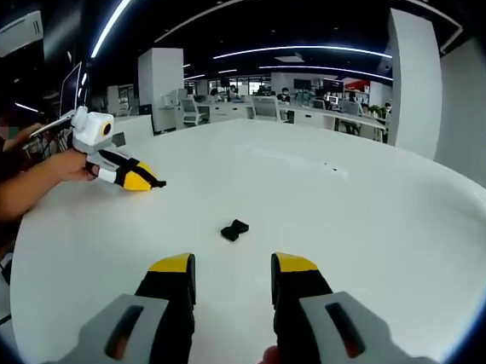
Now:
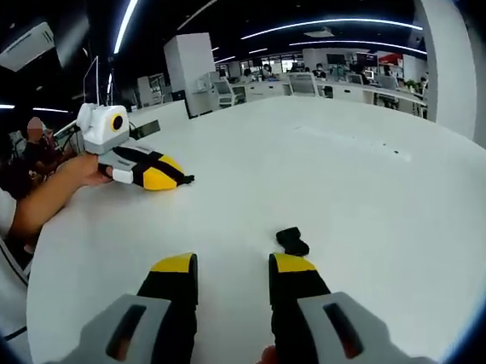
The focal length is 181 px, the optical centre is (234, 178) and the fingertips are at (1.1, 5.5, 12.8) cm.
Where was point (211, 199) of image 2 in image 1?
[179, 201]
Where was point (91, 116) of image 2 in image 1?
[87, 119]
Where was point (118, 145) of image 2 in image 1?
[102, 148]
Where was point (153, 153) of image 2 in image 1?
[132, 159]
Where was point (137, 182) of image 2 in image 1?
[118, 182]
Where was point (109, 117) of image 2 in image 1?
[103, 122]
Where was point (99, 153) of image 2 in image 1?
[89, 152]
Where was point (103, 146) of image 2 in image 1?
[94, 147]
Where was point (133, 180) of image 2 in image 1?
[115, 180]
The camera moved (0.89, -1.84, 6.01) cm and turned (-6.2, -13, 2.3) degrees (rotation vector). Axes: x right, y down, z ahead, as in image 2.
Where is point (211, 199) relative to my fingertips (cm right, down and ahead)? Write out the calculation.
Match in image 1: (179, 201)
Lens distortion: small
With the camera's turn undone = (179, 201) rotated by (6.2, 13, -2.3) degrees = (222, 182)
Parallax in y = 182 − 199 = -17 px
Pixels from centre = 182 − 178 = 4 px
Depth = (focal length × move down − pixels from centre × move ahead) / parallax = (181 × (-1.84) − 4 × 6.01) / (-17) = (-333.04 − 24.04) / (-17) = -357.08 / (-17) = 21.0 cm
Right of the camera = (x − centre x) × depth / focal length = (211 − 234) × 21.0 / 181 = -2.7 cm
Down from the camera = (y − centre y) × depth / focal length = (199 − 178) × 21.0 / 181 = 2.4 cm
From the fingertips = (right, down, depth) − fingertips = (-2.7, 2.4, 21.0) − (1.1, 5.5, 12.8) = (-3.8, -3.1, 8.2) cm
Between the fingers? no
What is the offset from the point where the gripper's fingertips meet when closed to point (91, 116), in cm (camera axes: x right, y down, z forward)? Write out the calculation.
Match in image 1: (87, 119)
Lens distortion: too large to triangulate
Depth ≈ 18.1 cm
Right of the camera ≈ -19.7 cm
Down from the camera ≈ -8.6 cm
From the fingertips = (right, down, depth) − fingertips = (-19.7, -8.6, 18.1) − (1.1, 5.5, 12.8) = (-20.8, -14.1, 5.3) cm
Between the fingers? no
